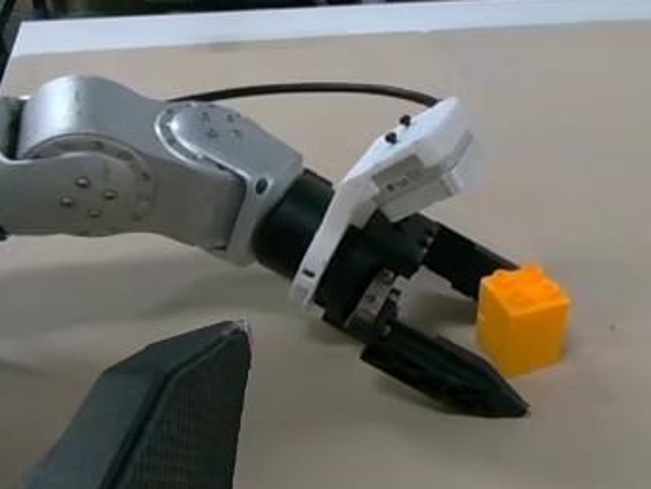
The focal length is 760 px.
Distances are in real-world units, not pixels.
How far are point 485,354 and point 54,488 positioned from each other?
307 millimetres

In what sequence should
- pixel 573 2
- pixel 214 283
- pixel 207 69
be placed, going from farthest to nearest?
pixel 573 2 > pixel 207 69 > pixel 214 283

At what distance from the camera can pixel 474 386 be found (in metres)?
0.316

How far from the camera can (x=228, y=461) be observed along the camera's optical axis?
9.1 cm

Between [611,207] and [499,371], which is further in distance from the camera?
[611,207]

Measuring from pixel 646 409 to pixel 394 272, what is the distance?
0.418ft

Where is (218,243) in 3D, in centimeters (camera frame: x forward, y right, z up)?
(35.2, -4.7, 0.0)

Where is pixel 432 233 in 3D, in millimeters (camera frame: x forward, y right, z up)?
(351, 50, 5)

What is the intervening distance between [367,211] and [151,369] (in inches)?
9.41

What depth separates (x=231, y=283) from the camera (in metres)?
0.408

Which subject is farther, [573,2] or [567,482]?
[573,2]

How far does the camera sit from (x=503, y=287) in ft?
1.105

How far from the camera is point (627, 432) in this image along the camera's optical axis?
308mm

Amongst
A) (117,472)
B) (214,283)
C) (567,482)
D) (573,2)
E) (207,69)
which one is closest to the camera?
(117,472)

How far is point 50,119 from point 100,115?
0.018m

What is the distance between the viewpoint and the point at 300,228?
341 mm

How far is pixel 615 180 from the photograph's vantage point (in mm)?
503

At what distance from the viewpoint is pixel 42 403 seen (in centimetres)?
34.3

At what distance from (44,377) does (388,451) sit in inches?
6.31

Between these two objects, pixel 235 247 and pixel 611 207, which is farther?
pixel 611 207

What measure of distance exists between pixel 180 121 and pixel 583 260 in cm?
23.1

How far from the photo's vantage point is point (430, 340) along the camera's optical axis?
323 millimetres

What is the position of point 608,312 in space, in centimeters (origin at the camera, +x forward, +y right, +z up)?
(37.6, 14.6, -3.5)
